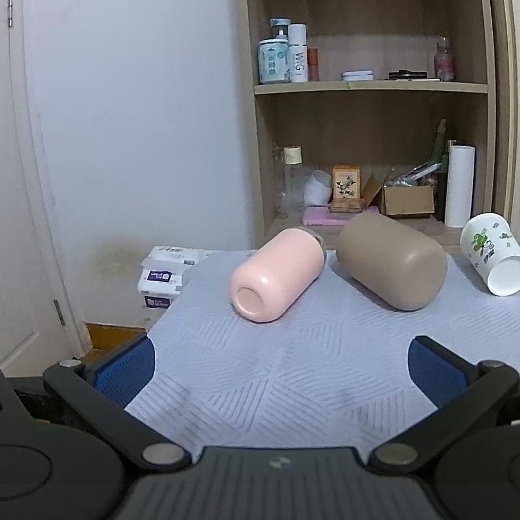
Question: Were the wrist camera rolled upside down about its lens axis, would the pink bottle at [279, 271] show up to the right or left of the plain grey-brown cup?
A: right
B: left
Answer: A: right

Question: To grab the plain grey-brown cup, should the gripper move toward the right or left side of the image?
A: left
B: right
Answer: B: right

